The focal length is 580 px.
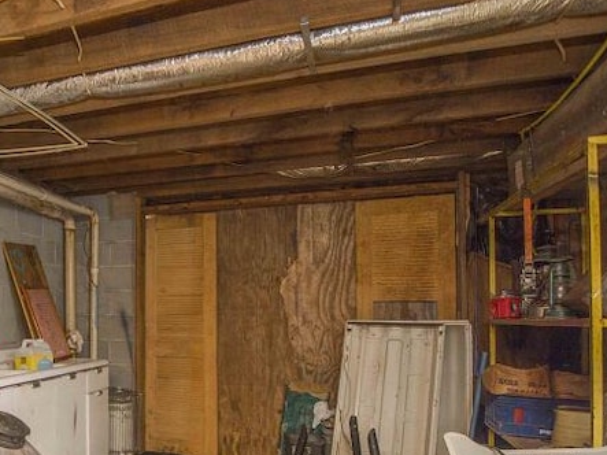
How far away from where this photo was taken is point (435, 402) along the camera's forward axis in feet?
11.6

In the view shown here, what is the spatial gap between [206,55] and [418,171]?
2172 millimetres

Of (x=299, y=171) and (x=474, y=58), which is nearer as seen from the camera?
(x=474, y=58)

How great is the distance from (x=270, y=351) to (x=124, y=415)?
1.15 m

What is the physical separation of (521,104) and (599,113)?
1.97 ft

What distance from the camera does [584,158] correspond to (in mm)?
2068

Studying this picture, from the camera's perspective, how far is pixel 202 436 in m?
4.27

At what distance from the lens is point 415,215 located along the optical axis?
4.00 metres

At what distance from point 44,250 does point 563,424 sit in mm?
3512

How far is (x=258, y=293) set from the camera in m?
4.24

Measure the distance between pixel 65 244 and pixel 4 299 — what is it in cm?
71

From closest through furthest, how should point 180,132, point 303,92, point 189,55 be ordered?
point 189,55, point 303,92, point 180,132

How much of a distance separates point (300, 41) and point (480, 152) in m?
1.81

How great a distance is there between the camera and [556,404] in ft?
8.97

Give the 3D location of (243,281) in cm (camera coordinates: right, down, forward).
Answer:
(-45, 40, 426)

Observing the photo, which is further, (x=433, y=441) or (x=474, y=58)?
(x=433, y=441)

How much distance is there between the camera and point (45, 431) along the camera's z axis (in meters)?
3.16

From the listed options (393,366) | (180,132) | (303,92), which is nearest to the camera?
(303,92)

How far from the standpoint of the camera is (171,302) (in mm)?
4386

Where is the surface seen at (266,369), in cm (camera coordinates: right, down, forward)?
(-27, 102, 419)

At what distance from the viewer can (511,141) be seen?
3.34m

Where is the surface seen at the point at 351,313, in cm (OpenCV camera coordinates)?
(32, 59, 408)

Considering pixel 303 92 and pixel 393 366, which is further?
pixel 393 366
